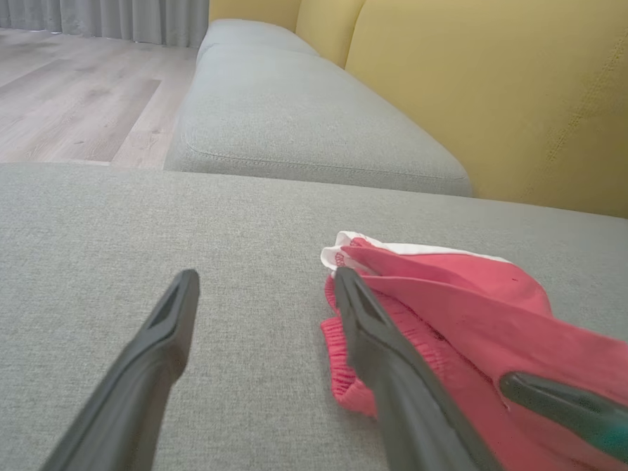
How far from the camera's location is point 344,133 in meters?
0.65

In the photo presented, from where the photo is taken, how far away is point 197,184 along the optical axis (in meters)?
0.37

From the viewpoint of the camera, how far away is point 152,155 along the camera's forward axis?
1.21 metres

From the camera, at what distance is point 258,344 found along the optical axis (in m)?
0.20

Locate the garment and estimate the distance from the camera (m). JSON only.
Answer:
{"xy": [447, 297], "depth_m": 0.160}

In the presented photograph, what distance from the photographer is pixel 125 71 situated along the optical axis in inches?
83.31

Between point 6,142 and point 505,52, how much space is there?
1.50 metres

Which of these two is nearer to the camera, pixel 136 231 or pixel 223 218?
pixel 136 231

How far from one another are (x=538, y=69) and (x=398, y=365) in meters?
0.73

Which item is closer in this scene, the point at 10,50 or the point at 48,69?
the point at 48,69

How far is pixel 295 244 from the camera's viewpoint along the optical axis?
0.29 m

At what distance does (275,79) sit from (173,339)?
88.2 centimetres

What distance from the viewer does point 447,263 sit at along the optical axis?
240 millimetres

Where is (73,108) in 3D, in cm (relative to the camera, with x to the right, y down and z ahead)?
(-110.1, -59.1, 144.6)

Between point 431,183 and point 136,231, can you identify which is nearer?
point 136,231

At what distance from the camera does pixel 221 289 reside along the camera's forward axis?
231 mm

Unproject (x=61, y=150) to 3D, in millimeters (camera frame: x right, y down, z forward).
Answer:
(-890, -305, 1104)

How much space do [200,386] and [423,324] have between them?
11.9 cm
